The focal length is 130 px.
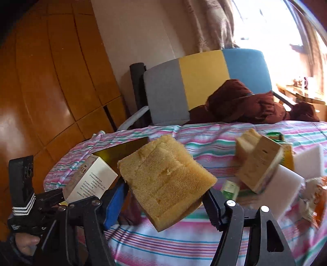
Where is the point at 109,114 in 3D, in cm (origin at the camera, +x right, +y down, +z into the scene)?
(-60.9, -32.7, 130.5)

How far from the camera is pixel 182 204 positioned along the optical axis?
83 mm

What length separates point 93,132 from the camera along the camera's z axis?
111.6 centimetres

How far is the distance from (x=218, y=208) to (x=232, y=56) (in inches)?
42.04

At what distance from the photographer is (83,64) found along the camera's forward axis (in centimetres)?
91.8

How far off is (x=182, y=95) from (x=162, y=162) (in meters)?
0.976

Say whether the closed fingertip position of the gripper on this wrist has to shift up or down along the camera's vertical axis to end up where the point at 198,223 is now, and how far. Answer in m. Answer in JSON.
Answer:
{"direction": "down", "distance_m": 0.103}

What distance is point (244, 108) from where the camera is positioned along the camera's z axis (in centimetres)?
35.2

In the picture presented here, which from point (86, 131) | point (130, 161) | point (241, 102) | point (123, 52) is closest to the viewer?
point (130, 161)

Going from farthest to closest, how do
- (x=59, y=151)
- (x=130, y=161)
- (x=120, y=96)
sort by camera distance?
(x=120, y=96) > (x=59, y=151) > (x=130, y=161)

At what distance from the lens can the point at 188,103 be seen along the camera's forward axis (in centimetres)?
97.2

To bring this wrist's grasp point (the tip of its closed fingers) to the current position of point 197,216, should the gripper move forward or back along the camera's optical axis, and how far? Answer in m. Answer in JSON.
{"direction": "forward", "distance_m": 0.067}

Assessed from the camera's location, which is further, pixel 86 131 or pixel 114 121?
pixel 114 121

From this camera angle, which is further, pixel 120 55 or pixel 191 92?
pixel 120 55

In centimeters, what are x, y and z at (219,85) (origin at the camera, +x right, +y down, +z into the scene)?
(42.2, -44.3, 81.0)

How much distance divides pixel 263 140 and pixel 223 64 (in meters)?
0.861

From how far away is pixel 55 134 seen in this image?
74.1 centimetres

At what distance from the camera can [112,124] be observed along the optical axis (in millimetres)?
1357

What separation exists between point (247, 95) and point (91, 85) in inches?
53.02

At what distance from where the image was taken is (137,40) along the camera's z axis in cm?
102.2

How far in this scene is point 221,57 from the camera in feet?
2.378

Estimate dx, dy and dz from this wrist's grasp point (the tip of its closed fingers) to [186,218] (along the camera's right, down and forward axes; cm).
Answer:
(4.1, 10.0, 6.9)

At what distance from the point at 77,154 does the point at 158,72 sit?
92.2cm

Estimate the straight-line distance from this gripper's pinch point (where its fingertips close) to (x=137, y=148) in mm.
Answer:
319

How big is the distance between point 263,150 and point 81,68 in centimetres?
147.8

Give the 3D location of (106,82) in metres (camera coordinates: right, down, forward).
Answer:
(-0.669, -0.725, 1.260)

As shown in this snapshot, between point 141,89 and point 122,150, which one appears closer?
point 122,150
